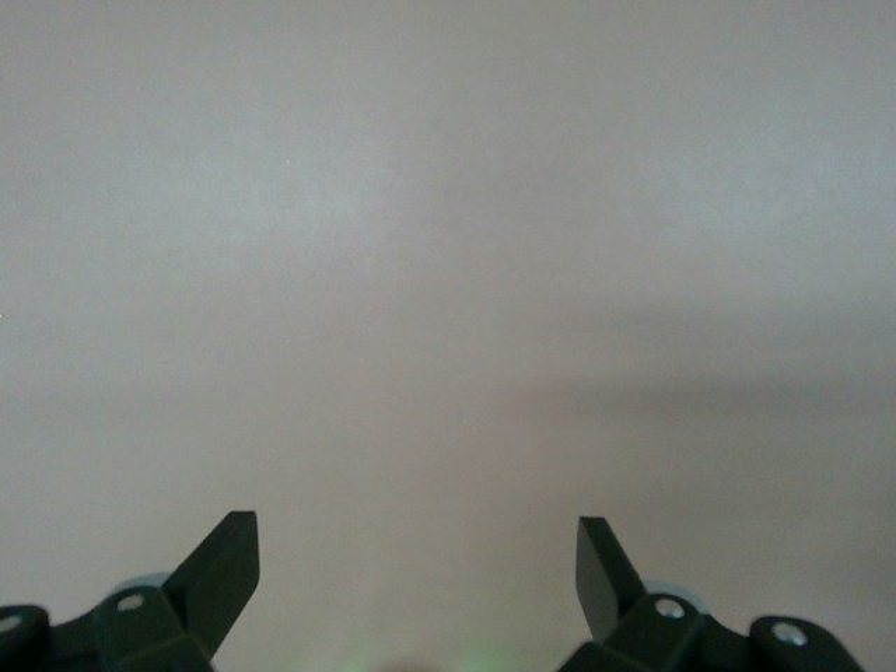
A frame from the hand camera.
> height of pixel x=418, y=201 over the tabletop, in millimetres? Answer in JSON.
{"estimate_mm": 0}
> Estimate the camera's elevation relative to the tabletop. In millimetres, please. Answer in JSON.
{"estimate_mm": 607}
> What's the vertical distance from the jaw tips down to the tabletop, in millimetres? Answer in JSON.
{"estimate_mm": 455}
